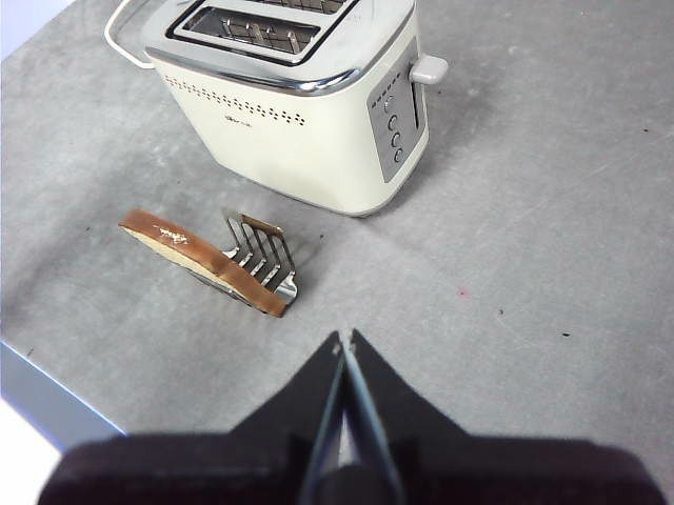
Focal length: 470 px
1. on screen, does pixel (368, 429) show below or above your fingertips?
Below.
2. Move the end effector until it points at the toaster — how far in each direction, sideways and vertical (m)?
0.034 m left, 0.054 m up.
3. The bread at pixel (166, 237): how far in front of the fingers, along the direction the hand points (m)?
0.227 m.
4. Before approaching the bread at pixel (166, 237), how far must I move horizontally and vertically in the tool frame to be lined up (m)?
0.132 m left, 0.045 m down.
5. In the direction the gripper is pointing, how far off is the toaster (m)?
0.273 m.
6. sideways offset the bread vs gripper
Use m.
0.132 m left.
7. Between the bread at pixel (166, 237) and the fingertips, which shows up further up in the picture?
The bread at pixel (166, 237).
